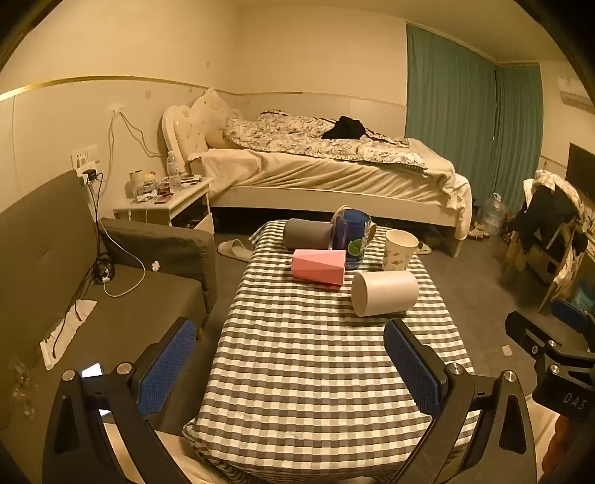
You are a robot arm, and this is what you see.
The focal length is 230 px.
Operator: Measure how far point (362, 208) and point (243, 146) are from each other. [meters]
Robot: 0.91
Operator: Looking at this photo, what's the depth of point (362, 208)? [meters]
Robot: 1.34
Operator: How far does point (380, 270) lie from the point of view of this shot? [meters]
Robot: 0.46
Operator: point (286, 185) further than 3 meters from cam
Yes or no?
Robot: No
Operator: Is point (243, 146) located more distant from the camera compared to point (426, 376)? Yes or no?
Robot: Yes
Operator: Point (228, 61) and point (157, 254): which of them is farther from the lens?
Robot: point (228, 61)
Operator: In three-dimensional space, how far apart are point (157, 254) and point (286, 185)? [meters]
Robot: 0.86
